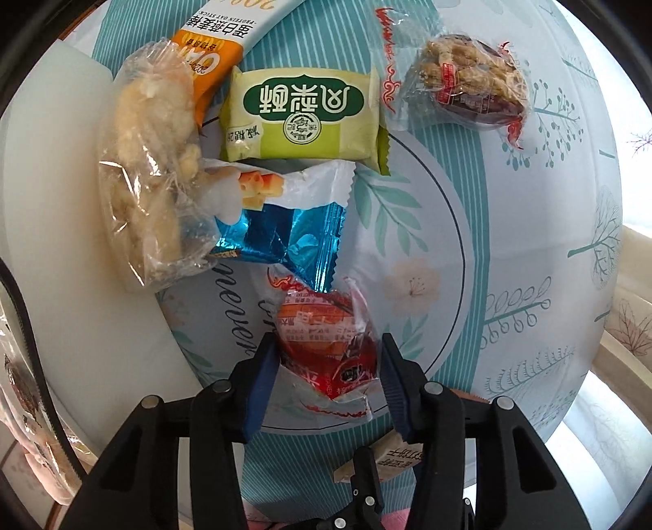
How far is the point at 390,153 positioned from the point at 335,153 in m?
0.023

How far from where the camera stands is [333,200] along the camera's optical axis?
0.258 ft

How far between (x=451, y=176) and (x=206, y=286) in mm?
111

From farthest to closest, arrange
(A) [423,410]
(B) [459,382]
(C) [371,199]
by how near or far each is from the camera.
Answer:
(B) [459,382] > (C) [371,199] > (A) [423,410]

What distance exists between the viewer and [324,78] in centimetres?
6.6

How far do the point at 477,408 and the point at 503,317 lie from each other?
6.4 centimetres

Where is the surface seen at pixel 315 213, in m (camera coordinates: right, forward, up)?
(-0.003, 0.079, 0.020)

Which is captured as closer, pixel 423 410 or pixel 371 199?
pixel 423 410

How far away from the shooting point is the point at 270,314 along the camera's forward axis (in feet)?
0.342

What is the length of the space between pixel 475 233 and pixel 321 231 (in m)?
0.068

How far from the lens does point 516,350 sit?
0.378 feet

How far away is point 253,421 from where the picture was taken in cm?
6.7

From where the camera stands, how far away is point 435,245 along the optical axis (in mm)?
94

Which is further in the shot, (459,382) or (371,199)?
(459,382)

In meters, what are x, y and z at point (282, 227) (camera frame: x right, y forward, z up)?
(-0.013, 0.077, 0.015)

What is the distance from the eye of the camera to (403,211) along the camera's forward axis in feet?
0.295

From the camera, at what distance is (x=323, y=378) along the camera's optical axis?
102 millimetres

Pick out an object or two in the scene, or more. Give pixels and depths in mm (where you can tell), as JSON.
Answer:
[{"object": "blue-and-white foil packet", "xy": [285, 220], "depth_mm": 77}, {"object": "orange-and-white oat stick box", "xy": [216, 49]}, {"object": "clear-wrapped nut snack", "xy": [473, 82]}, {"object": "patterned tablecloth", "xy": [530, 245], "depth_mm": 95}, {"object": "red snack packet", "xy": [326, 338], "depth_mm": 99}, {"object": "green pastry packet", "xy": [302, 118]}]
